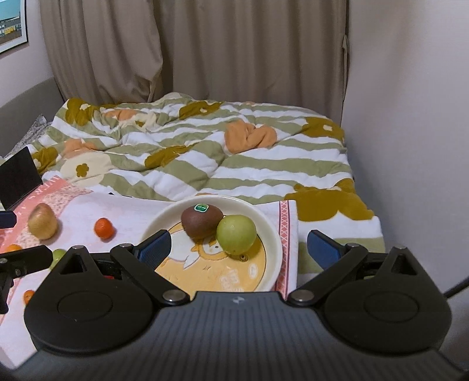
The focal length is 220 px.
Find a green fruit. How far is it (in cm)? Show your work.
Position in the image: (236, 233)
Edges: (236, 214), (236, 255)
Apparent size = 255 − 214 = 41 px
Physical size ≈ 5.4 cm
Distance = focal length × physical size ÷ apparent size = 220 × 5.4 ÷ 41 = 29.0 cm
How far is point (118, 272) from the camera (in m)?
0.08
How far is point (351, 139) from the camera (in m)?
1.04
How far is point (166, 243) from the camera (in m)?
0.12
